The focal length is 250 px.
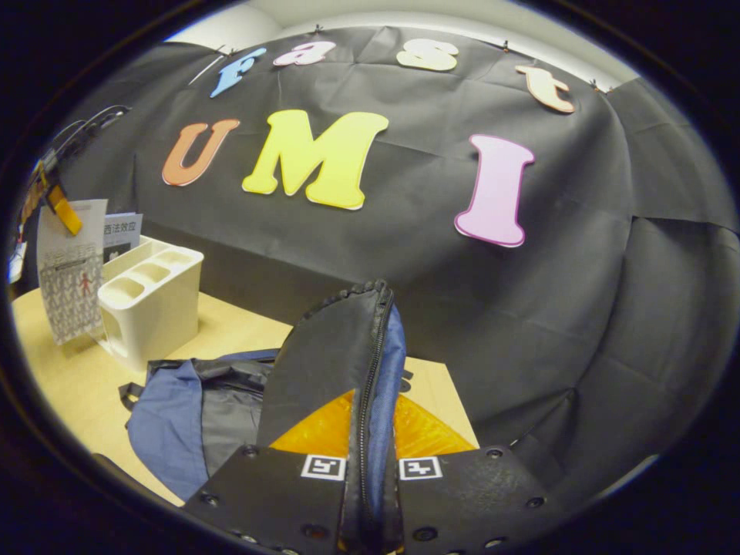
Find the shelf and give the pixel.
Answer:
[150, 301]

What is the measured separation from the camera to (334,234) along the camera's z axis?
0.586m

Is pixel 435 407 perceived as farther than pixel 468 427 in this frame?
Yes

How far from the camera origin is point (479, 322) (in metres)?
0.553

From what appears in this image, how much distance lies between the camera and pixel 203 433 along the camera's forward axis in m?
0.225

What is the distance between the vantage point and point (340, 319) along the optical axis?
172 mm

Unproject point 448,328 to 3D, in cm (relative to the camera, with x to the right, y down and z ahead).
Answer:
(18.9, 13.6, 57.7)

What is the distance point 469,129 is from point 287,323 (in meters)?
0.747

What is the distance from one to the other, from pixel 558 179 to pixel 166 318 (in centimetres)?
88.1

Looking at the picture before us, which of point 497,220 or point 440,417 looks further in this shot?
point 497,220

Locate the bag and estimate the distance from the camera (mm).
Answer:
(189, 416), 239 mm

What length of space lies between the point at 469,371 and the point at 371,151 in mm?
671

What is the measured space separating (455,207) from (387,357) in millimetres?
472

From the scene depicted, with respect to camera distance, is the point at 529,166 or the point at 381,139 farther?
the point at 381,139

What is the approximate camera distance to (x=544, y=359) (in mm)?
506

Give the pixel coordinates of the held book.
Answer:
[69, 274]

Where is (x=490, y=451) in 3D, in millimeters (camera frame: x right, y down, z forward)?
(41, 64, 58)

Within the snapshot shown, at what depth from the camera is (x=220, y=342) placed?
47.4cm

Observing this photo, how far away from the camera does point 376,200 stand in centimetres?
55.8

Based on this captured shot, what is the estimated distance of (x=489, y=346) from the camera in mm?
554
